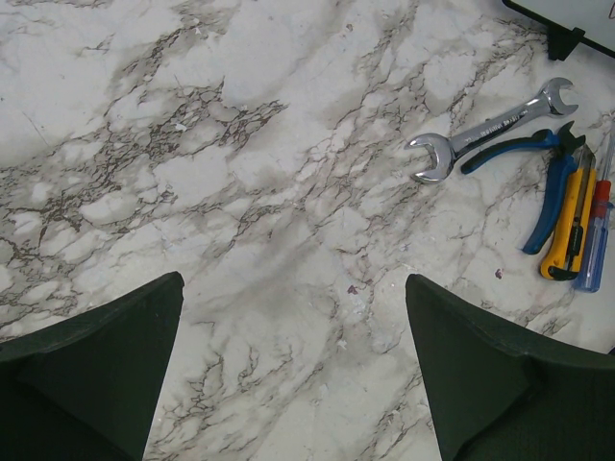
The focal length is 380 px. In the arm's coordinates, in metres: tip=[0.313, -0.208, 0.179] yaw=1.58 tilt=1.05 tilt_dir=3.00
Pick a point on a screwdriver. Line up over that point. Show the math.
Screwdriver: at (588, 280)
Where the gripper would land: (252, 289)
Offset right in the picture ≈ 0.333 m
Offset up in the picture ≈ 0.008 m
Picture right, in the arm's axes = (cos(yaw), sin(yaw)) = (cos(1.58), sin(1.58)) = (-0.009, 1.000)
Picture up, in the arm's axes = (-sin(yaw), cos(yaw)) = (-1.000, -0.009)
Move = offset right × picture right + offset up × picture up = 0.333 × (-0.009, 1.000) + 0.008 × (-1.000, -0.009) = (-0.011, 0.333) m
Target = tip + move = (0.313, -0.208) + (-0.011, 0.333) = (0.302, 0.125) m
Length of the move = √((-0.011)² + 0.333²) = 0.333 m
Lined up already (within 0.02 m)? 0.333 ≥ 0.02, so no
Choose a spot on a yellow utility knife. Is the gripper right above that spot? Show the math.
Yellow utility knife: at (560, 264)
Where the gripper would land: (252, 289)
Offset right in the picture ≈ 0.298 m
Offset up in the picture ≈ 0.024 m
Picture right, in the arm's axes = (cos(yaw), sin(yaw)) = (cos(1.58), sin(1.58)) = (-0.009, 1.000)
Picture up, in the arm's axes = (-sin(yaw), cos(yaw)) = (-1.000, -0.009)
Move = offset right × picture right + offset up × picture up = 0.298 × (-0.009, 1.000) + 0.024 × (-1.000, -0.009) = (-0.027, 0.298) m
Target = tip + move = (0.313, -0.208) + (-0.027, 0.298) = (0.286, 0.090) m
Length of the move = √((-0.027)² + 0.298²) = 0.299 m
Lined up (within 0.02 m)? 0.299 ≥ 0.02, so no
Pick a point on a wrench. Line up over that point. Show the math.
Wrench: at (445, 151)
Where the gripper would land: (252, 289)
Offset right in the picture ≈ 0.177 m
Offset up in the picture ≈ 0.129 m
Picture right, in the arm's axes = (cos(yaw), sin(yaw)) = (cos(1.58), sin(1.58)) = (-0.009, 1.000)
Picture up, in the arm's axes = (-sin(yaw), cos(yaw)) = (-1.000, -0.009)
Move = offset right × picture right + offset up × picture up = 0.177 × (-0.009, 1.000) + 0.129 × (-1.000, -0.009) = (-0.131, 0.176) m
Target = tip + move = (0.313, -0.208) + (-0.131, 0.176) = (0.182, -0.032) m
Length of the move = √((-0.131)² + 0.176²) = 0.219 m
Lined up already (within 0.02 m)? 0.219 ≥ 0.02, so no
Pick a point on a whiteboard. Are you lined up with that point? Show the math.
Whiteboard: at (592, 16)
Where the gripper would land: (252, 289)
Offset right in the picture ≈ 0.331 m
Offset up in the picture ≈ 0.273 m
Picture right, in the arm's axes = (cos(yaw), sin(yaw)) = (cos(1.58), sin(1.58)) = (-0.009, 1.000)
Picture up, in the arm's axes = (-sin(yaw), cos(yaw)) = (-1.000, -0.009)
Move = offset right × picture right + offset up × picture up = 0.331 × (-0.009, 1.000) + 0.273 × (-1.000, -0.009) = (-0.276, 0.329) m
Target = tip + move = (0.313, -0.208) + (-0.276, 0.329) = (0.037, 0.121) m
Length of the move = √((-0.276)² + 0.329²) = 0.429 m
Lined up (within 0.02 m)? 0.429 ≥ 0.02, so no
